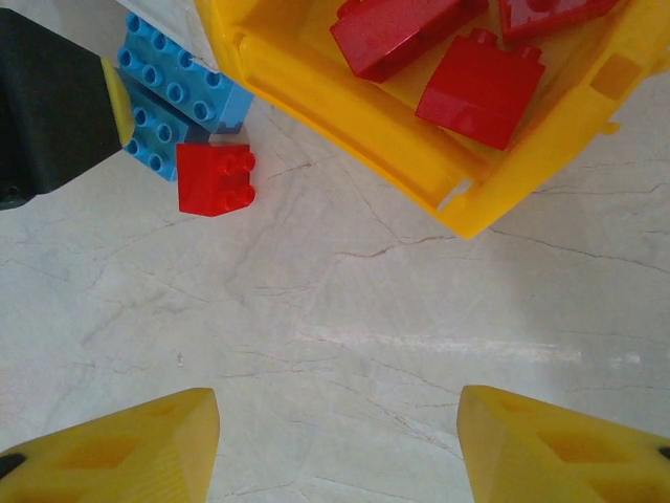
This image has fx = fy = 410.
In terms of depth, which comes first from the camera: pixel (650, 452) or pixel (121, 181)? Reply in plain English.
Comparing pixel (650, 452) and pixel (121, 181), the smaller distance from the camera belongs to pixel (650, 452).

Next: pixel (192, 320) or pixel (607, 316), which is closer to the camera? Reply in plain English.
For pixel (192, 320) versus pixel (607, 316), closer to the camera is pixel (607, 316).

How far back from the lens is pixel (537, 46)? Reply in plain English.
Seen from the camera, pixel (537, 46) lies at a depth of 6 inches.

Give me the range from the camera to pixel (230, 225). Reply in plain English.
The distance between the lens and pixel (230, 225) is 9 inches.

